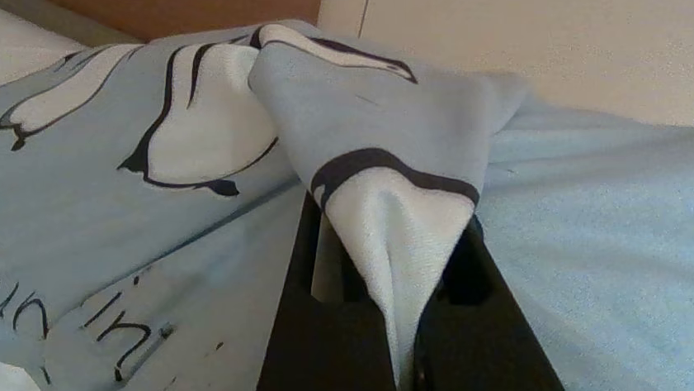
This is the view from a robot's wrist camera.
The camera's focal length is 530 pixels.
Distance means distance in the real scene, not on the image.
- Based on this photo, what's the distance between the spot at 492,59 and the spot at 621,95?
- 153 millimeters
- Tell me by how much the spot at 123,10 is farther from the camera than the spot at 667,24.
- 249 millimeters
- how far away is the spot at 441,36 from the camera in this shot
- 656 millimeters
